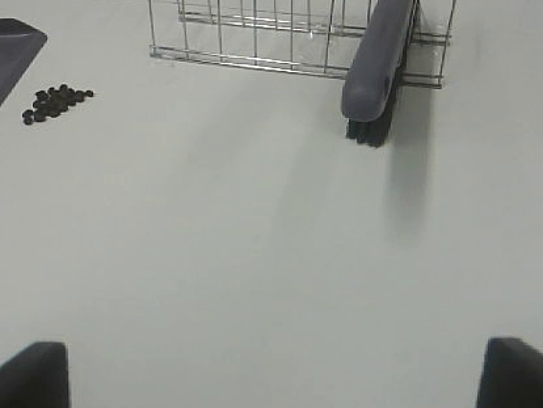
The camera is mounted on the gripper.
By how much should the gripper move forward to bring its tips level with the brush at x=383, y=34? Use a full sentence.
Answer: Measured along the approach axis, the fingertips are short of the brush at x=383, y=34 by 407 millimetres.
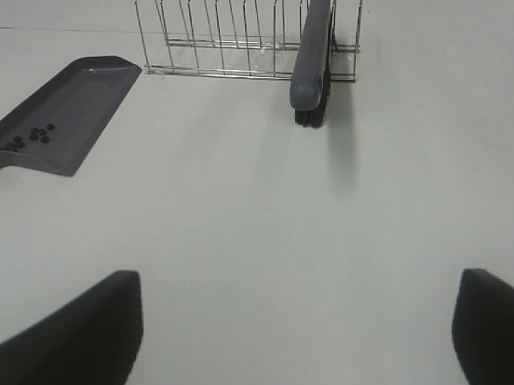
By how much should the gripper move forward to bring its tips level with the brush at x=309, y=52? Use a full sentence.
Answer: Measured along the approach axis, the fingertips are short of the brush at x=309, y=52 by 401 millimetres.
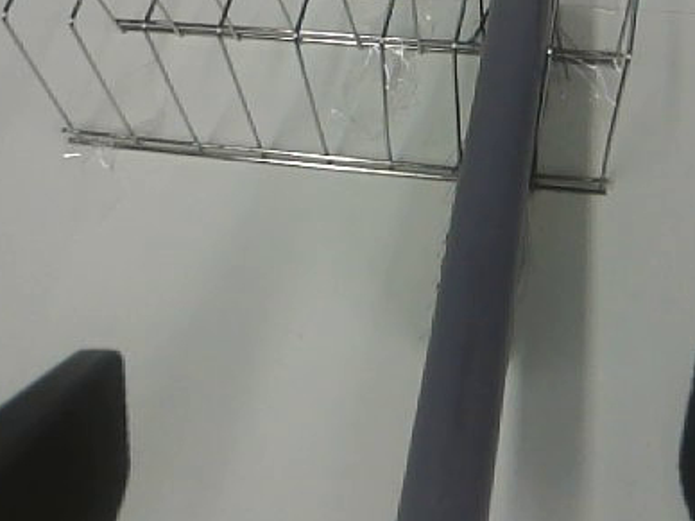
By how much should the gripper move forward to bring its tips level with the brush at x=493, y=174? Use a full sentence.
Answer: Measured along the approach axis, the fingertips are short of the brush at x=493, y=174 by 238 millimetres.
